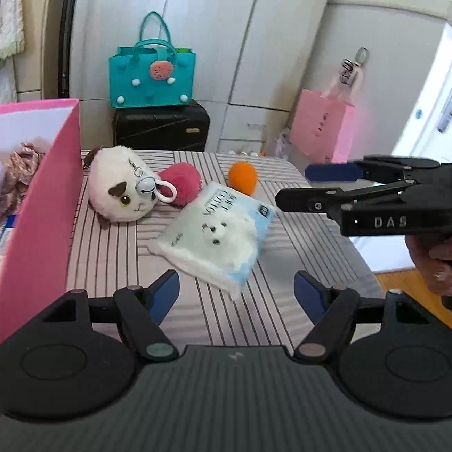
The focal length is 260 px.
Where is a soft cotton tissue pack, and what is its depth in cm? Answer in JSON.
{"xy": [218, 236], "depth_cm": 25.0}
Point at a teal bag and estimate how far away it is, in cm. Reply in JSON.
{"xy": [151, 78], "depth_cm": 72.1}
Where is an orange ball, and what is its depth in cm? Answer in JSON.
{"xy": [242, 176], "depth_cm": 33.3}
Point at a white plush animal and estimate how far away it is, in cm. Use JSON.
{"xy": [121, 198], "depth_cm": 22.4}
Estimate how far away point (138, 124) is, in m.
0.771
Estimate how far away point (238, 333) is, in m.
0.199
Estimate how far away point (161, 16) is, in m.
0.703
